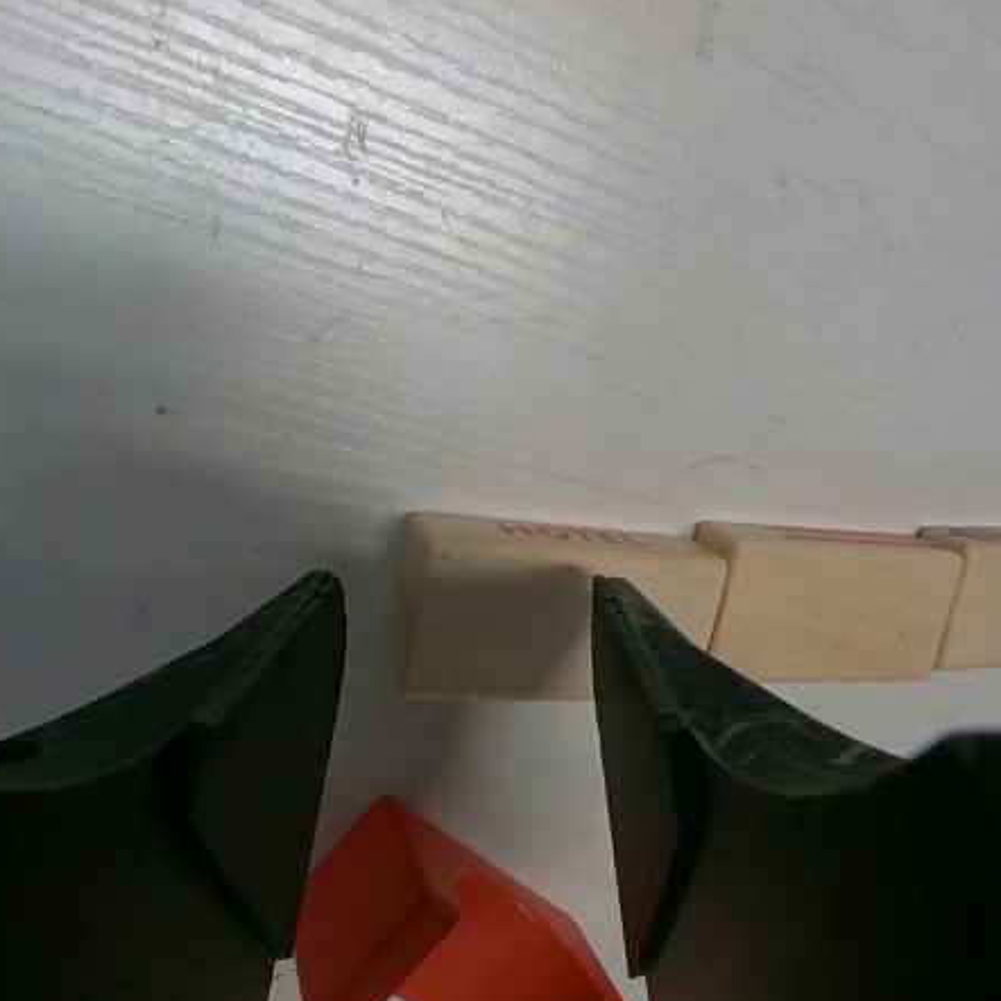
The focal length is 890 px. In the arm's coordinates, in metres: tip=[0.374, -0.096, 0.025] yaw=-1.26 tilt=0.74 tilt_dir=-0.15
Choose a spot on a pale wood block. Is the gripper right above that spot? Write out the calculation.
Pale wood block: at (492, 589)
Spot straight below the gripper: (465, 595)
Error right in the image ≈ 0.004 m
Error up in the image ≈ 0.001 m
Image right, in the arm's axes = (cos(yaw), sin(yaw)) = (cos(-1.26), sin(-1.26)) = (0.306, -0.952)
Image up, in the arm's axes = (-sin(yaw), cos(yaw)) = (0.952, 0.306)
Move = error right * image right + error up * image up = 0.004 * (0.306, -0.952) + 0.001 * (0.952, 0.306) = (0.002, -0.004) m
Goal = tip + move = (0.374, -0.096) + (0.002, -0.004) = (0.376, -0.100) m
Distance to move = sqrt(0.002^2 + (-0.004)^2) = 0.004 m
Lined up (within 0.02 m)? 0.004 < 0.02, so yes
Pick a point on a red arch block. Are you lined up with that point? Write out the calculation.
Red arch block: at (411, 918)
Spot straight below the gripper: (465, 595)
Error right in the image ≈ -0.014 m
Error up in the image ≈ -0.050 m
Image right, in the arm's axes = (cos(yaw), sin(yaw)) = (cos(-1.26), sin(-1.26)) = (0.306, -0.952)
Image up, in the arm's axes = (-sin(yaw), cos(yaw)) = (0.952, 0.306)
Move = error right * image right + error up * image up = -0.014 * (0.306, -0.952) + (-0.050) * (0.952, 0.306) = (-0.052, -0.002) m
Goal = tip + move = (0.374, -0.096) + (-0.052, -0.002) = (0.322, -0.098) m
Distance to move = sqrt((-0.052)^2 + (-0.002)^2) = 0.052 m
Lined up (within 0.02 m)? 0.052 >= 0.02, so no
